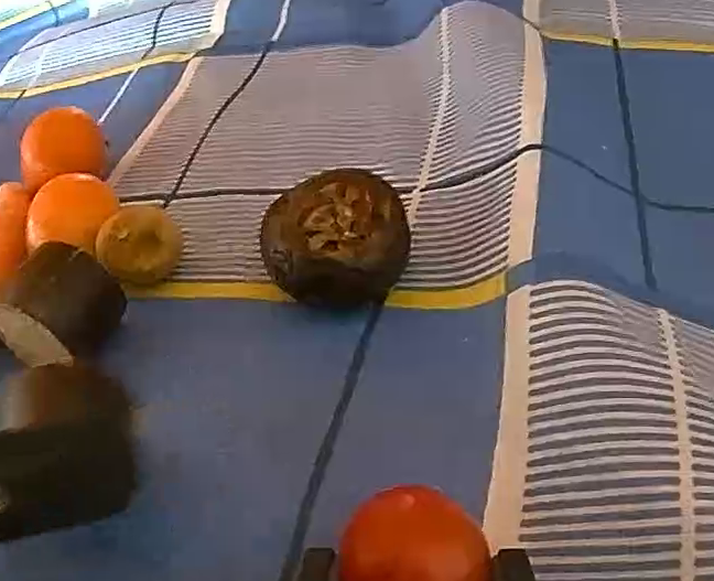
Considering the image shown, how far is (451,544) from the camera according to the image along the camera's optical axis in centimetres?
10.8

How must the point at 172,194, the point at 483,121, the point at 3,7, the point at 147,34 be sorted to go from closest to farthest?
the point at 483,121 → the point at 172,194 → the point at 147,34 → the point at 3,7

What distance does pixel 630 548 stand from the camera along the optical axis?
0.112 m

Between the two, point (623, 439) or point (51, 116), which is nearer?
point (623, 439)

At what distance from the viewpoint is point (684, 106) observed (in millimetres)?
224

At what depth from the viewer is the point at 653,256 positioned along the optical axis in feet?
0.568

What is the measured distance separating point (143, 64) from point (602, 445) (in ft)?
1.009

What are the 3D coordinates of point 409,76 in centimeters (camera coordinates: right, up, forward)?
(2.0, 8.8, 26.8)

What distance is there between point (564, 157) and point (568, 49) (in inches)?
3.99

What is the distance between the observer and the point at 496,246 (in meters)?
0.178

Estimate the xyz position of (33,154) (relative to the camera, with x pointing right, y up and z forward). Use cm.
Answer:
(-13.0, 5.8, 24.9)

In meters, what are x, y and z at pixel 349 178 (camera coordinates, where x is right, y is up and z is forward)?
(-0.002, 0.032, 0.190)

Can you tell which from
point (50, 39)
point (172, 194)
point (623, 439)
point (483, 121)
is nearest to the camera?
point (623, 439)

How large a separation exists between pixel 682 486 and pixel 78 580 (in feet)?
0.438

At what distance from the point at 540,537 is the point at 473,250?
86mm

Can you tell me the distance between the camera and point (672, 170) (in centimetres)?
20.0

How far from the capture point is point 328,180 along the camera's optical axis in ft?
0.624

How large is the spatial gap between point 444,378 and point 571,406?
3.3cm

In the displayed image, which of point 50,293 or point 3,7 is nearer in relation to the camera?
point 50,293

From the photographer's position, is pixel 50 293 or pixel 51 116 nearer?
pixel 50 293

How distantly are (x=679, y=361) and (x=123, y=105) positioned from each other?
281mm

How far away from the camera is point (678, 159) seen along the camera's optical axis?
0.204 m

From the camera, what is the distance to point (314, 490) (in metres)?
0.145
